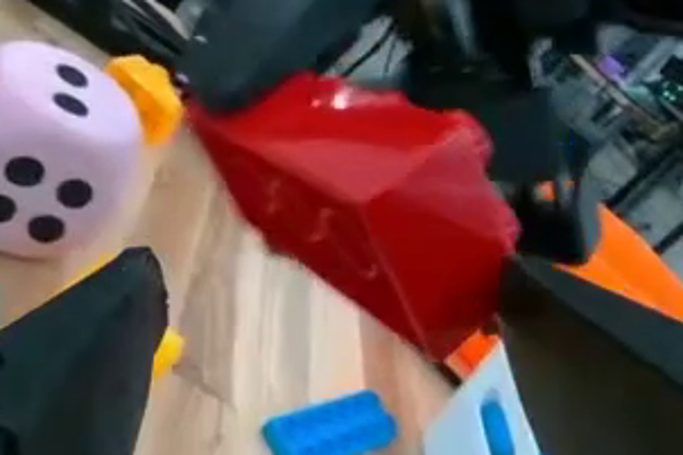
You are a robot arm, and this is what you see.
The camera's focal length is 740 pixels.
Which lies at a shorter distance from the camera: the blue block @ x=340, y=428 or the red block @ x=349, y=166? Between the blue block @ x=340, y=428 and the red block @ x=349, y=166, the one that comes first in depth is the red block.
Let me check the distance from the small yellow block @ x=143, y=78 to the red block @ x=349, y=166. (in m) The segment joining the small yellow block @ x=143, y=78 and the red block @ x=349, y=166 has a length of 0.438 m.
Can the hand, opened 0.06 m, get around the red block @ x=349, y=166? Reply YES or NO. YES
